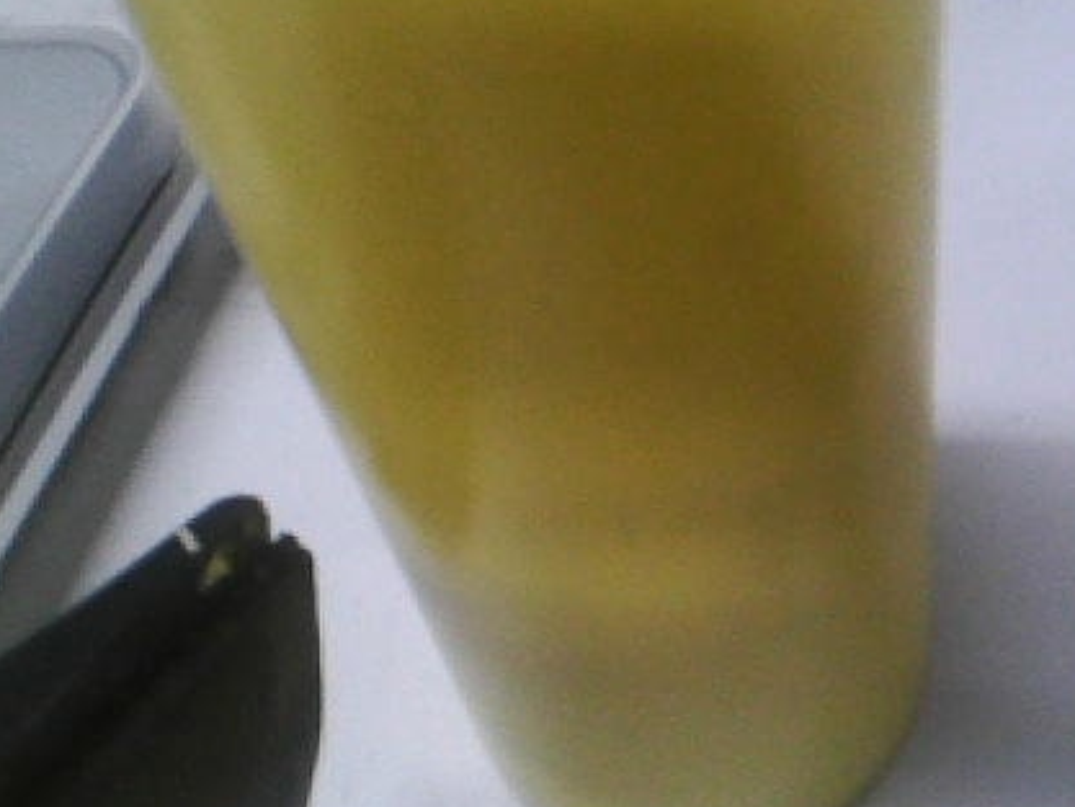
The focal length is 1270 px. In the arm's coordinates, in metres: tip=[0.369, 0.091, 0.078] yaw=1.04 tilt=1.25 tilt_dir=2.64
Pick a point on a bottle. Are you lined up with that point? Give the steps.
Bottle: pixel (563, 235)
Where the gripper would land if lowered vertically: (715, 579)
Offset right in the picture ≈ -0.005 m
Offset up in the picture ≈ -0.003 m
Picture right, in the arm's axes = (cos(yaw), sin(yaw)) = (cos(1.04), sin(1.04)) = (0.506, 0.862)
Picture up, in the arm's axes = (-sin(yaw), cos(yaw)) = (-0.862, 0.506)
Move = offset right × picture right + offset up × picture up = -0.005 × (0.506, 0.862) + (-0.003) × (-0.862, 0.506) = (0.000, -0.006) m
New position = tip + move = (0.369, 0.091) + (0.000, -0.006) = (0.369, 0.085) m
Length of the move = √(0.000² + (-0.006)²) = 0.006 m
Lined up (within 0.02 m)? 0.006 < 0.02, so yes
